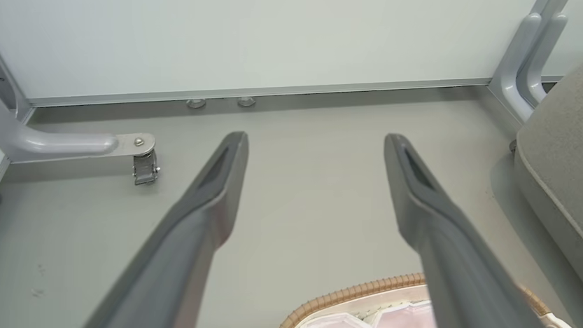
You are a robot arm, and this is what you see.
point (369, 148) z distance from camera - 68 cm.
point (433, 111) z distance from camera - 76 cm.
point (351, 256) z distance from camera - 53 cm.
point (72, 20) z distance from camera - 50 cm.
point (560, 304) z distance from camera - 50 cm.
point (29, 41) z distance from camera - 52 cm.
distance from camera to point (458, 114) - 76 cm.
